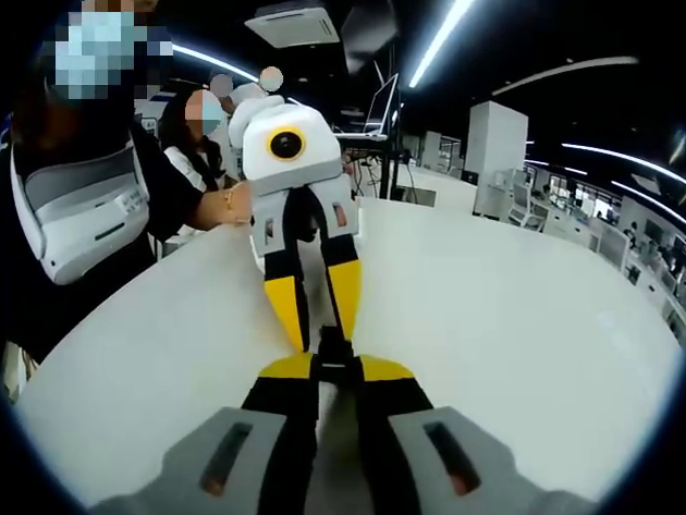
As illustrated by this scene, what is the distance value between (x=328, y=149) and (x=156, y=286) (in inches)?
8.40

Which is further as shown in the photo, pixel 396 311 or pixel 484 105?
pixel 484 105

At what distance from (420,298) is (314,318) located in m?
0.103

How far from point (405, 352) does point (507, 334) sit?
4.20 inches

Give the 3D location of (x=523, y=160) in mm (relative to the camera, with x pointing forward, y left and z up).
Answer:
(2997, -3381, 1806)

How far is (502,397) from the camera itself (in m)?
0.104

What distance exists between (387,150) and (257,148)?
0.803 metres

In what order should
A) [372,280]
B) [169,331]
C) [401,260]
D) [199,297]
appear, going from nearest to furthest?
[169,331] < [199,297] < [372,280] < [401,260]

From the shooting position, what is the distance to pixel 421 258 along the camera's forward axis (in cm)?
28.8

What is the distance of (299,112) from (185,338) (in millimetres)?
185

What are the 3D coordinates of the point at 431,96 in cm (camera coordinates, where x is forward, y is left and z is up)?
(385.5, -197.2, 356.4)

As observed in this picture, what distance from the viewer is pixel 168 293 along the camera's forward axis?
172mm

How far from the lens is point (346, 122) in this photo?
4.245 metres

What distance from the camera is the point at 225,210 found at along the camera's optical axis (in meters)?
0.336

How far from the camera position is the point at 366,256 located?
0.923 feet

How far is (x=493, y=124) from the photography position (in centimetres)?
297.3

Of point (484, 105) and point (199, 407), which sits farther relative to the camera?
point (484, 105)

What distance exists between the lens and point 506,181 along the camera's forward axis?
302.0 centimetres

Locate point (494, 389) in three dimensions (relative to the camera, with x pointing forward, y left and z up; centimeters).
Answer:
(11.1, -10.4, -9.0)

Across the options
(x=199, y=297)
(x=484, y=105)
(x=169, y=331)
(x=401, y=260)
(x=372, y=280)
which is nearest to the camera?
(x=169, y=331)

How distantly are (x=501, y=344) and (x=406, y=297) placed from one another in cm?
10.1

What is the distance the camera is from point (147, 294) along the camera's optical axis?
163mm

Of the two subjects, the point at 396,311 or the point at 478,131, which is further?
the point at 478,131
